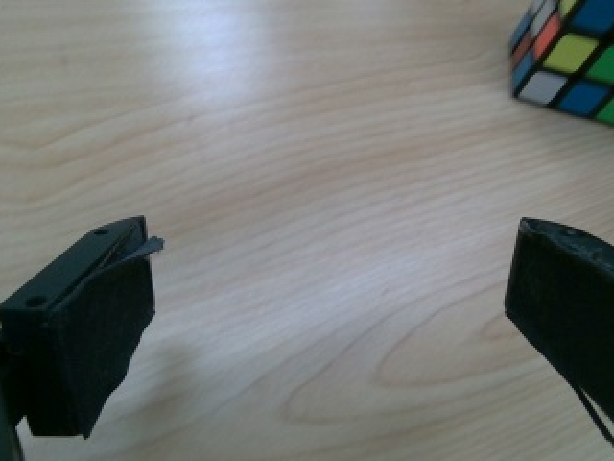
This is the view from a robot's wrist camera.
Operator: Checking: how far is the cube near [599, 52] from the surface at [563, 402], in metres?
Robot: Around 0.146 metres, point to point.
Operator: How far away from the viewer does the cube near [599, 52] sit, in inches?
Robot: Estimated at 7.2 inches.
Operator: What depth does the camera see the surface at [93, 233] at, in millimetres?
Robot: 84 millimetres from the camera.
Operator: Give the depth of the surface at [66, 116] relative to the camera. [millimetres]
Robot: Roughly 159 millimetres from the viewpoint.
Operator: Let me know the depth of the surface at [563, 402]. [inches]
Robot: It's about 5.0 inches away.
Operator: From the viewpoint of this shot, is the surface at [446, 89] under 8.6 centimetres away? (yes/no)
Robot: no
